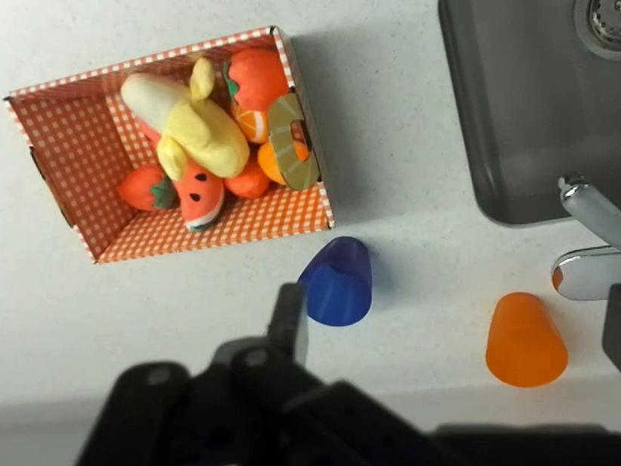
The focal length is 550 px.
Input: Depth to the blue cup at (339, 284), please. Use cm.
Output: Roughly 62.4 cm.
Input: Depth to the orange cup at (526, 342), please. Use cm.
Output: Roughly 52.5 cm.
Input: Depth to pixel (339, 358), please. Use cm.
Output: Roughly 70.3 cm.
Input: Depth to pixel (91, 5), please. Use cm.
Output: Roughly 55.7 cm.
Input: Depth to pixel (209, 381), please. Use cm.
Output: Roughly 11.7 cm.
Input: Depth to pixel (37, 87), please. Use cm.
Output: Roughly 49.9 cm.
